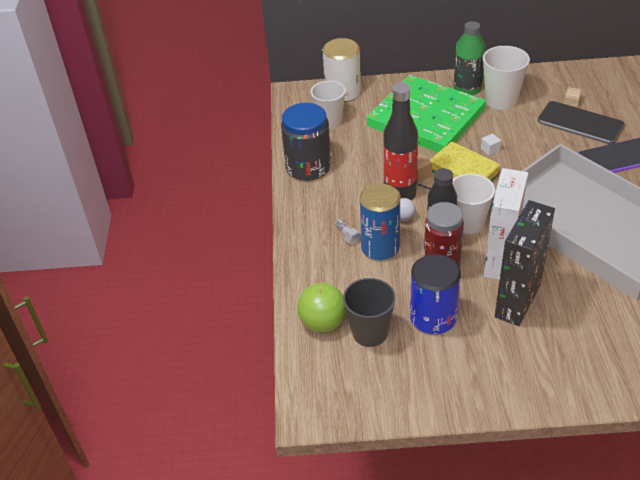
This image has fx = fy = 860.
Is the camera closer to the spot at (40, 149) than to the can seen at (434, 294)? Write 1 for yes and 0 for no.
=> 0
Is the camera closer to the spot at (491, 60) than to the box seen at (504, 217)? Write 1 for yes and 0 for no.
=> 0
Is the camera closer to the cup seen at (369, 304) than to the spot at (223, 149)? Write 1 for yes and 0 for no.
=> 1
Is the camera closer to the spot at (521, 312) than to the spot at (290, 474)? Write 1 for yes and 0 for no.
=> 1
